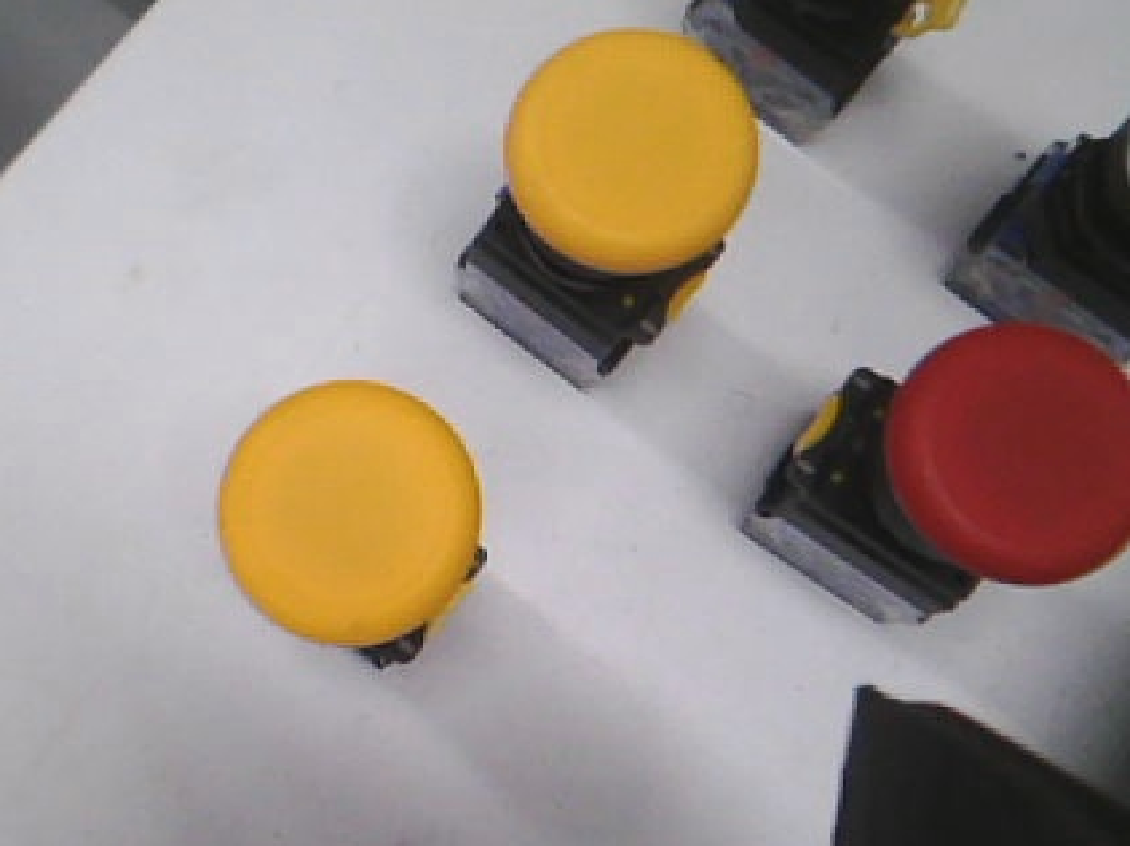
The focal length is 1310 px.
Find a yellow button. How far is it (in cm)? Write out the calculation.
Position in the image: (346, 491)
Edge pixels: (350, 381), (350, 643)
Size in pixels = 643 - 381 = 262 px
Real size ≈ 3.8 cm
Distance = focal length · real size / size in pixels = 1310 · 3.8 / 262 = 19.0 cm
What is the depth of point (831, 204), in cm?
27.3
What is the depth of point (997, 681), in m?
0.257
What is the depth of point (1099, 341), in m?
0.249
